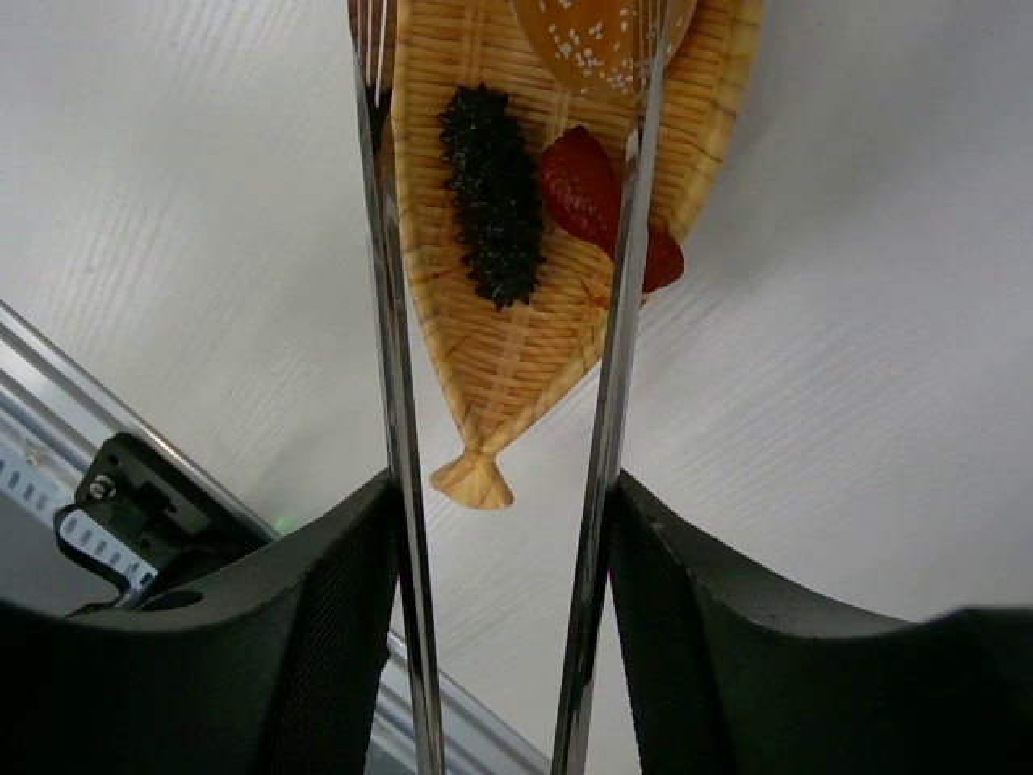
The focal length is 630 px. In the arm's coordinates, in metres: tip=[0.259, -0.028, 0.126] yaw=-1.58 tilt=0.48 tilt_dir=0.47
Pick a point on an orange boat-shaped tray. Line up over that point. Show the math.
Orange boat-shaped tray: pixel (485, 364)
Going straight down, the gripper lands at: (557, 352)
Error right in the image ~ -0.026 m
Error up in the image ~ -0.008 m
Image right, in the arm's axes = (cos(yaw), sin(yaw)) = (cos(-1.58), sin(-1.58)) = (-0.009, -1.000)
Image up, in the arm's axes = (-sin(yaw), cos(yaw)) = (1.000, -0.009)
Move = error right * image right + error up * image up = -0.026 * (-0.009, -1.000) + (-0.008) * (1.000, -0.009) = (-0.008, 0.026) m
Goal = tip + move = (0.259, -0.028) + (-0.008, 0.026) = (0.251, -0.002) m
Length of the move = sqrt((-0.008)**2 + 0.026**2) = 0.027 m
Lined up before moving (within 0.02 m)? 0.027 >= 0.02, so no
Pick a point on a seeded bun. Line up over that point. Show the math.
Seeded bun: pixel (606, 41)
Going straight down, the gripper lands at: (557, 352)
Error right in the image ~ 0.012 m
Error up in the image ~ 0.095 m
Image right, in the arm's axes = (cos(yaw), sin(yaw)) = (cos(-1.58), sin(-1.58)) = (-0.009, -1.000)
Image up, in the arm's axes = (-sin(yaw), cos(yaw)) = (1.000, -0.009)
Move = error right * image right + error up * image up = 0.012 * (-0.009, -1.000) + 0.095 * (1.000, -0.009) = (0.095, -0.013) m
Goal = tip + move = (0.259, -0.028) + (0.095, -0.013) = (0.354, -0.041) m
Length of the move = sqrt(0.095**2 + (-0.013)**2) = 0.096 m
Lined up before moving (within 0.02 m)? 0.096 >= 0.02, so no
